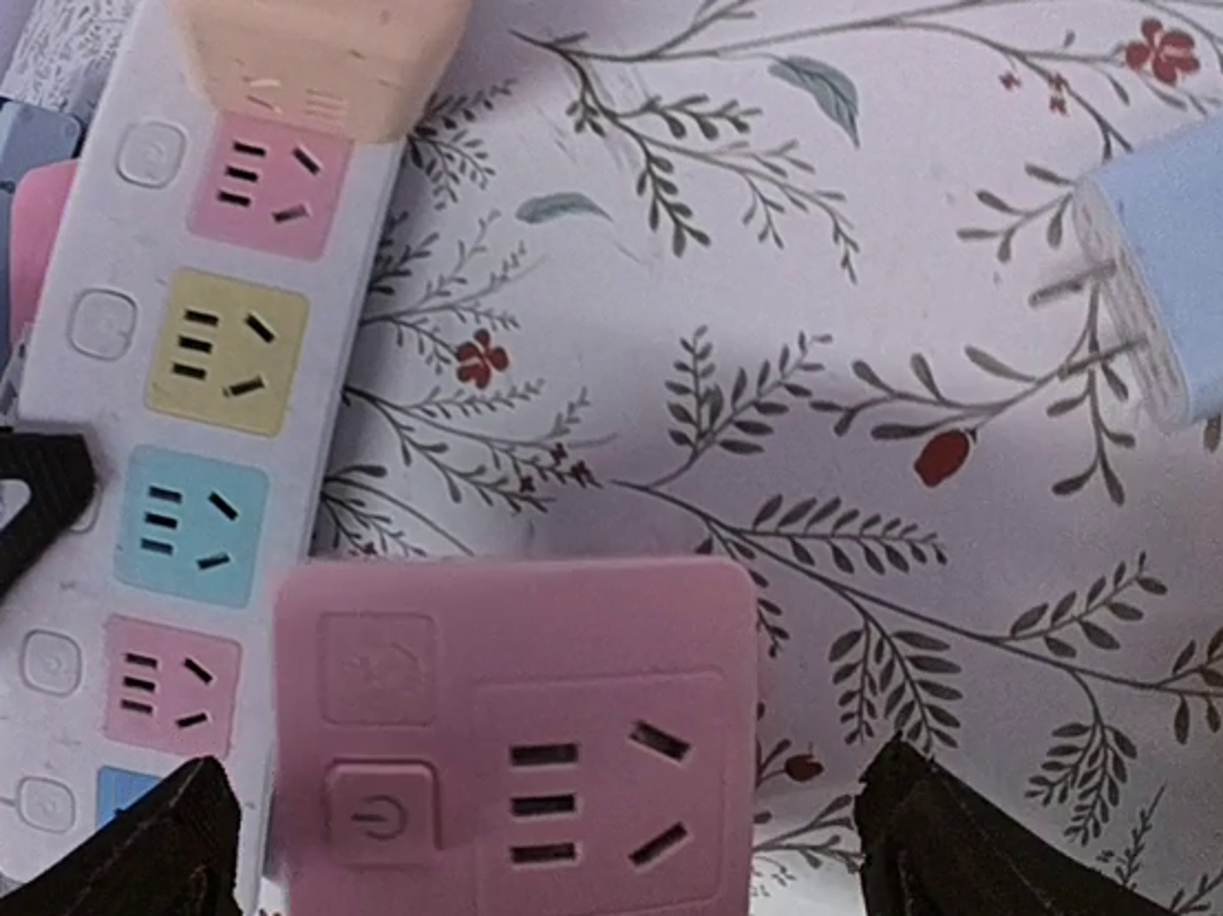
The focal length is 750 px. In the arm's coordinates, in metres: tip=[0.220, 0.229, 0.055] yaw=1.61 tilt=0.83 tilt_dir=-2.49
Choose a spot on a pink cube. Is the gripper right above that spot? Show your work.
Pink cube: at (515, 744)
Spot straight below the gripper: (550, 805)
Gap right in the image ~ 0.003 m
Gap up in the image ~ 0.012 m
Image right, in the arm's axes = (cos(yaw), sin(yaw)) = (cos(1.61), sin(1.61)) = (-0.039, 0.999)
Image up, in the arm's axes = (-sin(yaw), cos(yaw)) = (-0.999, -0.039)
Move = gap right * image right + gap up * image up = 0.003 * (-0.039, 0.999) + 0.012 * (-0.999, -0.039) = (-0.012, 0.003) m
Goal = tip + move = (0.220, 0.229) + (-0.012, 0.003) = (0.208, 0.232) m
Length of the move = sqrt((-0.012)**2 + 0.003**2) = 0.012 m
Lined up (within 0.02 m)? 0.012 < 0.02, so yes
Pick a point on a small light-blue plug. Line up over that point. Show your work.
Small light-blue plug: at (1166, 303)
Spot straight below the gripper: (550, 805)
Gap right in the image ~ 0.087 m
Gap up in the image ~ 0.062 m
Image right, in the arm's axes = (cos(yaw), sin(yaw)) = (cos(1.61), sin(1.61)) = (-0.039, 0.999)
Image up, in the arm's axes = (-sin(yaw), cos(yaw)) = (-0.999, -0.039)
Move = gap right * image right + gap up * image up = 0.087 * (-0.039, 0.999) + 0.062 * (-0.999, -0.039) = (-0.065, 0.084) m
Goal = tip + move = (0.220, 0.229) + (-0.065, 0.084) = (0.155, 0.313) m
Length of the move = sqrt((-0.065)**2 + 0.084**2) = 0.106 m
Already lined up (within 0.02 m)? 0.106 >= 0.02, so no
